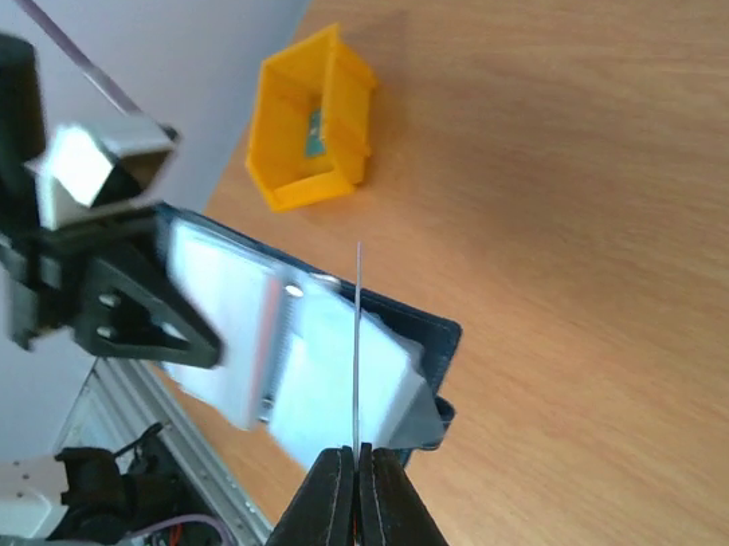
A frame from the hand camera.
How far from point 269,391 is point 19,93?
1. 4 inches
2. 8 inches
-> 2.
How far from point 317,505 is point 724,161?
1. 32 inches
2. 16 inches
-> 2.
How far from point 65,14 is point 183,543?
1. 47 inches
2. 25 inches
-> 2.
